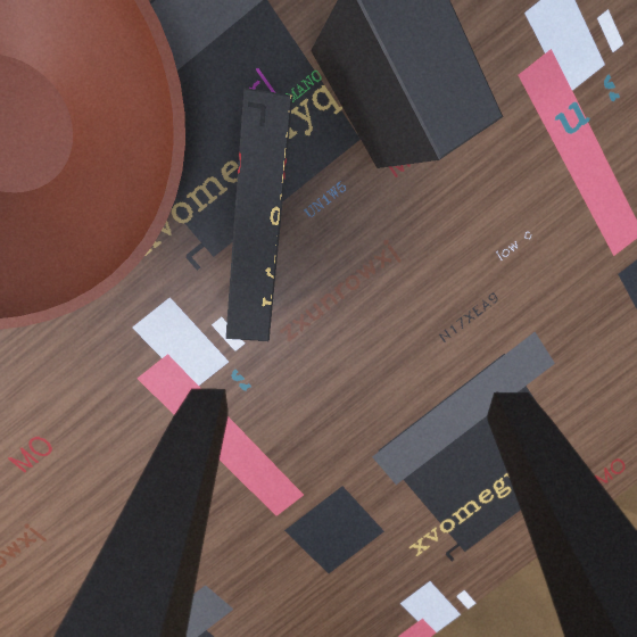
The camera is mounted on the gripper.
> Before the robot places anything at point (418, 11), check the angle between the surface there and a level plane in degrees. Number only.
0
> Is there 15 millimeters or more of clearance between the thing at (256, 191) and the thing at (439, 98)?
yes
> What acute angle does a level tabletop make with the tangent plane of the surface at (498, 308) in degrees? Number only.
0
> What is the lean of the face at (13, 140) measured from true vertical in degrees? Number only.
90
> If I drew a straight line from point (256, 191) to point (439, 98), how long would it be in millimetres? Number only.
73
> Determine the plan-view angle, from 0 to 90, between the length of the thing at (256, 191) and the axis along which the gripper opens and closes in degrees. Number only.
84
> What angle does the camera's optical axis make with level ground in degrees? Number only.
72
